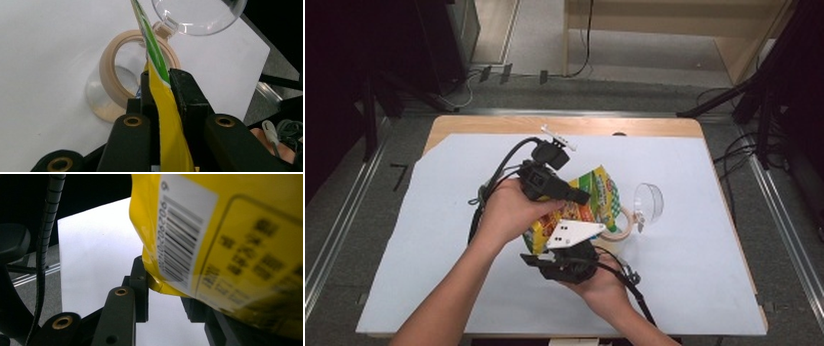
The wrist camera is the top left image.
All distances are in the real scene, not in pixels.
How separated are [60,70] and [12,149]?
101 millimetres

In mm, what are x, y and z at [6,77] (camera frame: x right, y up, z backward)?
(-158, 9, -235)

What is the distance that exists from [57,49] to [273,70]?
1.552m

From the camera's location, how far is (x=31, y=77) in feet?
0.806

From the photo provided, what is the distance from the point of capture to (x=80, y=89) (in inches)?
10.52

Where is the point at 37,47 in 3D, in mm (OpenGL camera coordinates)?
(-136, 46, -258)

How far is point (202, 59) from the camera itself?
36.9 cm

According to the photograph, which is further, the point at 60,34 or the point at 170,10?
the point at 60,34

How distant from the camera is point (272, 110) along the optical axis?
59.47 inches

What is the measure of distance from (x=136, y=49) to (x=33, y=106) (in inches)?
6.07

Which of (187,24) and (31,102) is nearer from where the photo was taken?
(187,24)

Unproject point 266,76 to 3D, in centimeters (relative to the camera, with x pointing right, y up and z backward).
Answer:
(71.8, 6.1, -141.5)

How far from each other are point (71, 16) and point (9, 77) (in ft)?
0.358

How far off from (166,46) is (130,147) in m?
0.172

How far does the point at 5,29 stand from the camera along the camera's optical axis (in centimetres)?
24.8

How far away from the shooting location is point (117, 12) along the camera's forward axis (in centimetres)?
32.3

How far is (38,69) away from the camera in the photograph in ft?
0.827

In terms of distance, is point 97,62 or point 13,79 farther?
point 97,62

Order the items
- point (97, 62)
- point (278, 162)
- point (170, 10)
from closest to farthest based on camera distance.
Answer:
point (278, 162) < point (170, 10) < point (97, 62)

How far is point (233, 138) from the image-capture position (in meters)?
0.067

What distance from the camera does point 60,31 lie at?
0.906 feet

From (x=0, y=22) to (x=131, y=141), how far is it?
0.866 feet

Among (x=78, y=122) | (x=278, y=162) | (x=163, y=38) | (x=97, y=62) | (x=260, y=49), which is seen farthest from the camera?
(x=260, y=49)
